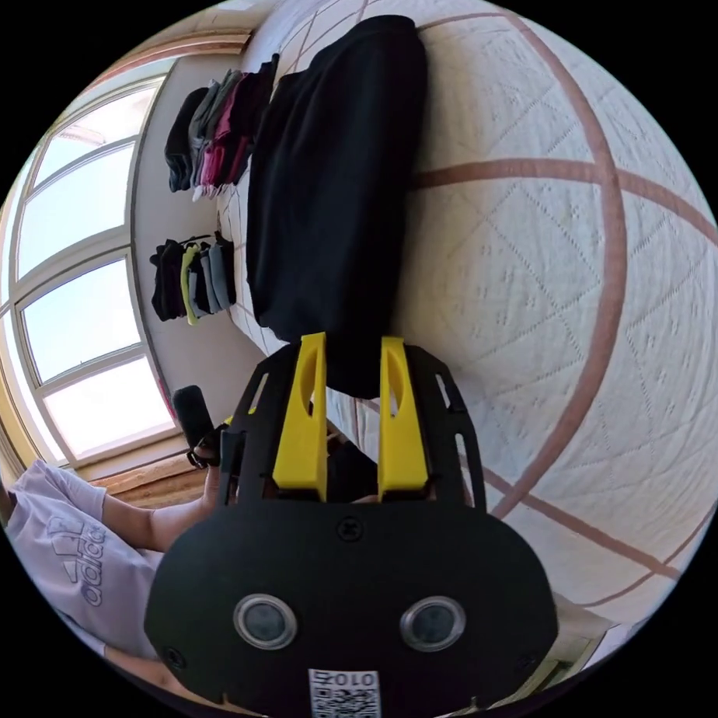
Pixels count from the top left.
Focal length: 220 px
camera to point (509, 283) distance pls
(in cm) around 9.3 centimeters
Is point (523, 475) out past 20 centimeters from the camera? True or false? false
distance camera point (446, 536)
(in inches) around 1.6 inches
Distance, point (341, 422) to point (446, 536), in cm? around 23.9 centimeters
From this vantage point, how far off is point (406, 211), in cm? around 12.8 centimeters
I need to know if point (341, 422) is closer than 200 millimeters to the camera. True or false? false
